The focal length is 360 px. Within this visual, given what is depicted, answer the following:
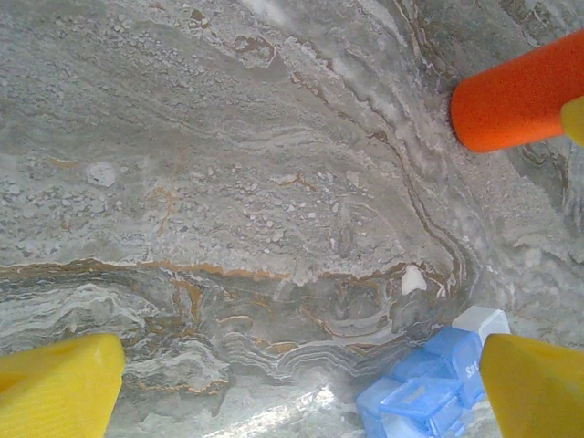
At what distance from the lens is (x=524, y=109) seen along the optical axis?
0.657 ft

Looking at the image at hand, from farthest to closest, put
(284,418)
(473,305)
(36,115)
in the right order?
(473,305) > (284,418) > (36,115)

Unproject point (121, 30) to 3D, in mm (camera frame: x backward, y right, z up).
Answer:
(-150, -74, 80)

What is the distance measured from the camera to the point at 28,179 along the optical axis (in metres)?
0.133

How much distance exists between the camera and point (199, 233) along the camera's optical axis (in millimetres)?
162

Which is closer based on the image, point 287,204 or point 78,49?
point 78,49

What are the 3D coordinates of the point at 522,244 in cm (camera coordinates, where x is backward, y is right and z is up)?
(-28.0, 17.8, -1.9)

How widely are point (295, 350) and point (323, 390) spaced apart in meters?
0.029

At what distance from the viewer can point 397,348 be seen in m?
0.215

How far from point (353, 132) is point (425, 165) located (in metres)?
0.060

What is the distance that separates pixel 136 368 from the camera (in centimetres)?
14.8

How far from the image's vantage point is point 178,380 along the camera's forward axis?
156 millimetres

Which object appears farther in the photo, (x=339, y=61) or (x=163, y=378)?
(x=339, y=61)

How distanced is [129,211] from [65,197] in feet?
0.077

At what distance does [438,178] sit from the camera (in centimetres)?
23.7

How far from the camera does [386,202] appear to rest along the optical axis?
215 mm

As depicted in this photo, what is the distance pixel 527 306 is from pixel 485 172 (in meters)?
0.114

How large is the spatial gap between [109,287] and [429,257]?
0.600 feet

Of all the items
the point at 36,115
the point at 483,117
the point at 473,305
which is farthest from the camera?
the point at 473,305

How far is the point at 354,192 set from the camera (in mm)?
204

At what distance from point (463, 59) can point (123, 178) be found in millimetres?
239

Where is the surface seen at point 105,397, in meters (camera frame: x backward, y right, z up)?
(-0.082, -0.044, -0.041)

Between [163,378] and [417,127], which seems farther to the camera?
[417,127]
